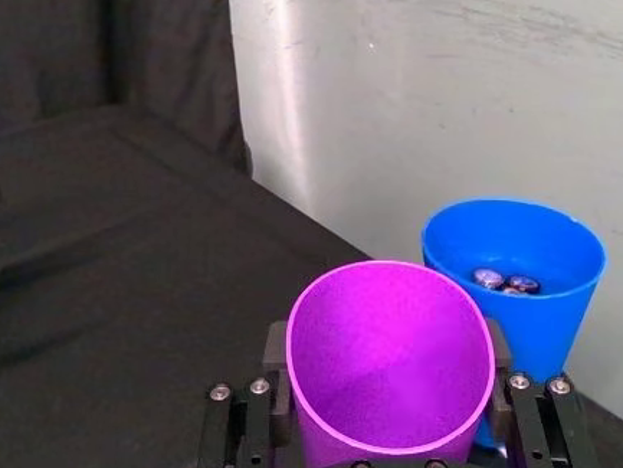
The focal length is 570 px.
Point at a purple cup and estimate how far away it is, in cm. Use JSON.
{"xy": [390, 353], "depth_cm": 17.1}
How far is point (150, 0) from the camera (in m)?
0.836
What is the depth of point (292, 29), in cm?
98.0
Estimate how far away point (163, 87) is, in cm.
87.5
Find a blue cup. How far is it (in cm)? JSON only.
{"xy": [514, 238], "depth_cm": 23.2}
